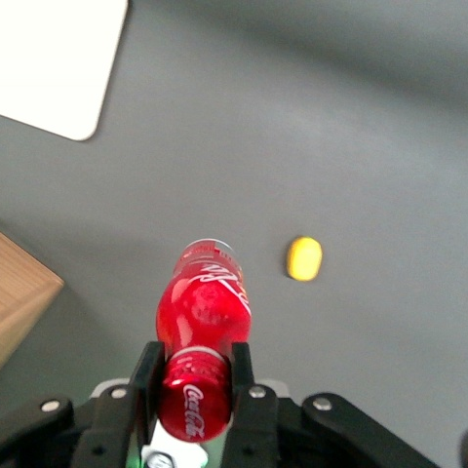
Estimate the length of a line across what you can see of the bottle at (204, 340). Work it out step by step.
Actual size ≈ 3.9 cm
Edges: (161, 340), (246, 340)
Size in the image = 246 − 161 = 85 px
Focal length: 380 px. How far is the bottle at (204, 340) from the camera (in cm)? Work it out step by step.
Depth = focal length × actual size / size in the image = 380 × 3.9 / 85 = 17.4 cm
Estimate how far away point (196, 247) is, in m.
0.27
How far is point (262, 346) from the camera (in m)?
0.74
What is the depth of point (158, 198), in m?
0.68
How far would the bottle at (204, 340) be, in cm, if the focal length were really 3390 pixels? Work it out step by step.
Depth = focal length × actual size / size in the image = 3390 × 3.9 / 85 = 155.5 cm
